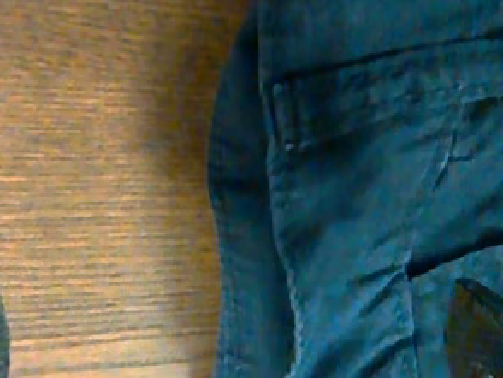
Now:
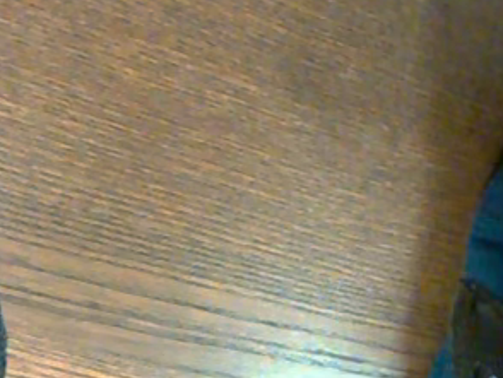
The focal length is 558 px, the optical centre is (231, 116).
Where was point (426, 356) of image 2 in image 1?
[186, 359]
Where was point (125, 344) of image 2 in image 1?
out of view
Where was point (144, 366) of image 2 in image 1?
out of view
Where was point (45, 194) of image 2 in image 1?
out of view
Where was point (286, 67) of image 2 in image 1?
out of view
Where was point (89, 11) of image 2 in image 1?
out of view
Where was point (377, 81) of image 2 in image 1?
out of view
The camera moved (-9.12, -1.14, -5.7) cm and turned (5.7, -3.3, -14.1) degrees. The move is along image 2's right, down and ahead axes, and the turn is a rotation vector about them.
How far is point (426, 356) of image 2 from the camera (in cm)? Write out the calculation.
In image 1: (186, 359)
Lens distortion: small
Without the rotation = (186, 359) rotated by (-5.7, 3.3, 14.1) degrees = (149, 410)
Shift in x = 149 - 426 = -277 px
Pixels from centre = 149 - 231 = -82 px
Depth = (focal length · move right - pixels from centre · move ahead) / shift = (558 · (-9.12) - (-82) · (-5.7)) / (-277) = (-5088.96 - 467.4) / (-277) = -5556.36 / (-277) = 20.1 cm
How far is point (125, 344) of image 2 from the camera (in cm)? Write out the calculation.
In image 1: out of view, so can't triangulate
Depth by eye ≈ 18.1 cm
